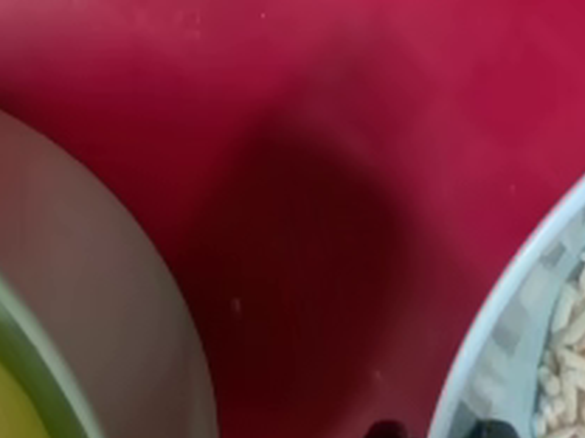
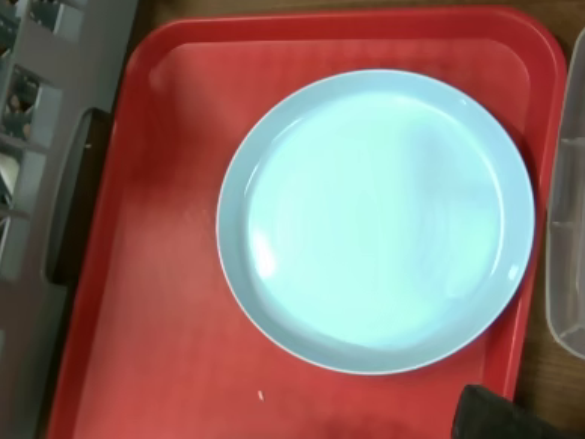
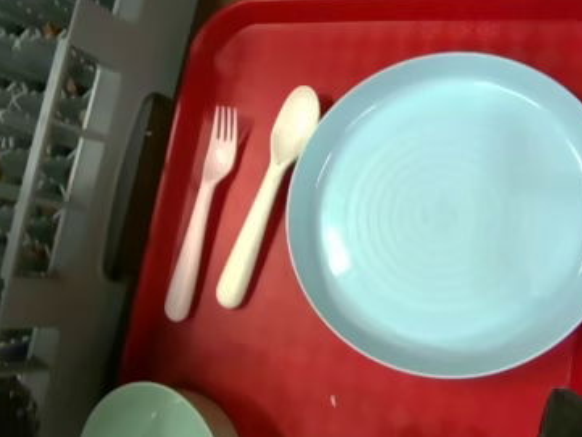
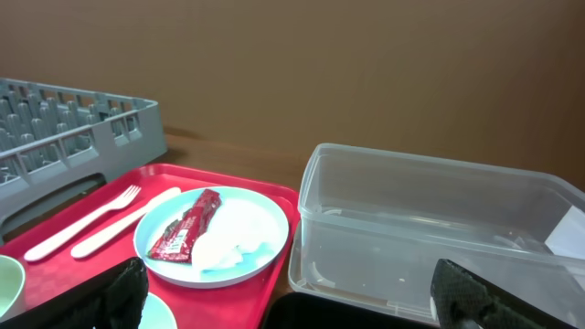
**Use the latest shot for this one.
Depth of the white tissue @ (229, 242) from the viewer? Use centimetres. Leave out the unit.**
34.9

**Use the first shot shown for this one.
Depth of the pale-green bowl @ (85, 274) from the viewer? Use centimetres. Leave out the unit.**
10.5

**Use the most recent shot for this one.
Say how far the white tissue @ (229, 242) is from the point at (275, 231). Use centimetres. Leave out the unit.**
6.2

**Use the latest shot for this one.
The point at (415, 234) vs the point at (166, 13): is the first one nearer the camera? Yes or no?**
yes

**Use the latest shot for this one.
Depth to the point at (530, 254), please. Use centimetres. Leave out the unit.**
24.0

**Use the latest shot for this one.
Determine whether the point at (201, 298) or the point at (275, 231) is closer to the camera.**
point at (201, 298)

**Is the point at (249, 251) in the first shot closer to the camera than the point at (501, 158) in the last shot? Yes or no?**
yes

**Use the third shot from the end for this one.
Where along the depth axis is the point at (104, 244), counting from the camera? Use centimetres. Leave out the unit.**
37.2

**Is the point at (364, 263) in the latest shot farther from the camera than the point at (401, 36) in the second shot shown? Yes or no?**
no

